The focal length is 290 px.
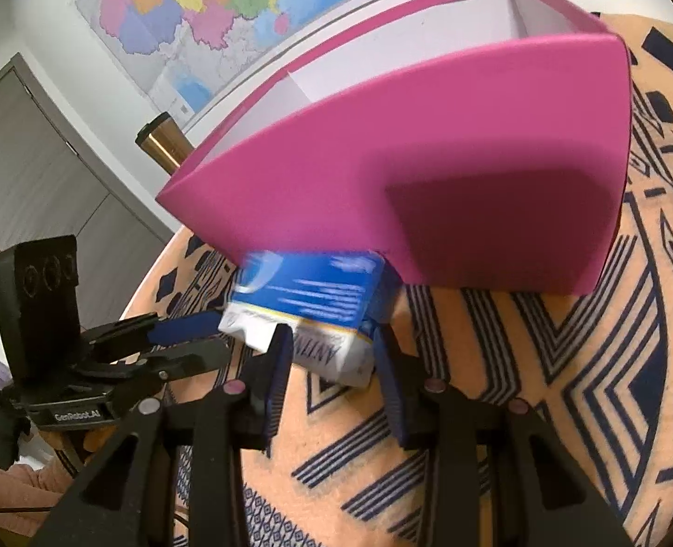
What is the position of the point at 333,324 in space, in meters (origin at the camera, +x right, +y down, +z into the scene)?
(-0.001, 0.023, 0.130)

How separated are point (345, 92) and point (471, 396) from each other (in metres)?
0.117

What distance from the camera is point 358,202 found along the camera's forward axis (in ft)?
0.350

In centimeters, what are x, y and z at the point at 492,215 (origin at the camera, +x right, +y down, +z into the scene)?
(5.1, -1.8, 8.3)

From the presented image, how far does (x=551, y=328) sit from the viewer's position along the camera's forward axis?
0.094 metres

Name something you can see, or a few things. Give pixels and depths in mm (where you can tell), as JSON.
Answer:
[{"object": "magenta box", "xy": [389, 155], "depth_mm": 79}, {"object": "gold tumbler", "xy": [161, 145], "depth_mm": 398}, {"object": "grey door", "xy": [40, 178]}, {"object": "medicine box", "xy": [315, 294], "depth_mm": 145}]

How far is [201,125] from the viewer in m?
0.572

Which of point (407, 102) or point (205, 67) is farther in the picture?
point (205, 67)

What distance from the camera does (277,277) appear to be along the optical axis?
0.555 feet

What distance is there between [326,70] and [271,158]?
26.8 centimetres

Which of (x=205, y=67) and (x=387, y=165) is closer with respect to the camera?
(x=387, y=165)

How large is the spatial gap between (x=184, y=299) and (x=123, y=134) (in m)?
0.982

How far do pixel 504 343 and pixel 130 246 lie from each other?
60.28 inches

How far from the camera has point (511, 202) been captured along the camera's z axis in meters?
0.074

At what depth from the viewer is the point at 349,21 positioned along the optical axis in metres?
0.256

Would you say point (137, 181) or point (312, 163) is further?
point (137, 181)

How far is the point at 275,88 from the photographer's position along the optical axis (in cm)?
29.1

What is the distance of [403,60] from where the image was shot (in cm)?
23.5
